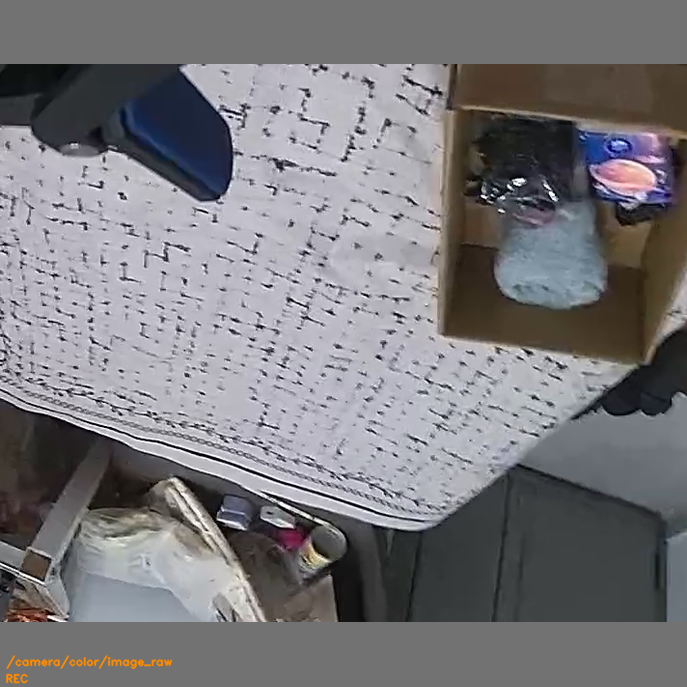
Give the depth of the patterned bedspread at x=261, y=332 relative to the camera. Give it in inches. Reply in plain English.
27.9 inches.
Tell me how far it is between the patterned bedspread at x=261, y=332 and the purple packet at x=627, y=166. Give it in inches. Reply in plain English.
That's roughly 16.0 inches.
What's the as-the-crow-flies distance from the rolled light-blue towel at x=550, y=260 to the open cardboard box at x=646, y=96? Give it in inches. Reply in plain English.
Around 5.3 inches.
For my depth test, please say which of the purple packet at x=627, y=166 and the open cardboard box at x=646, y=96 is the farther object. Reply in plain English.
The purple packet is further.
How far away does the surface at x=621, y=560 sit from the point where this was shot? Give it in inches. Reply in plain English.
67.9 inches, roughly.
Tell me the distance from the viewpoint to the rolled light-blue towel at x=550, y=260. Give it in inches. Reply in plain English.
Estimated at 17.9 inches.
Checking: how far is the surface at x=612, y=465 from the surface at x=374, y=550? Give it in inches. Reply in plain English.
Around 32.7 inches.
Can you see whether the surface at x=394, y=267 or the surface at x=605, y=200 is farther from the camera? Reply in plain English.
I think the surface at x=394, y=267.
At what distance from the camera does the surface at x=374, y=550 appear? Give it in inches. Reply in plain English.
Somewhere near 43.7 inches.
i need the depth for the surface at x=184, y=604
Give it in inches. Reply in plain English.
About 48.4 inches.
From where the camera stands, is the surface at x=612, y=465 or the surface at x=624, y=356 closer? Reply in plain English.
Looks like the surface at x=624, y=356.
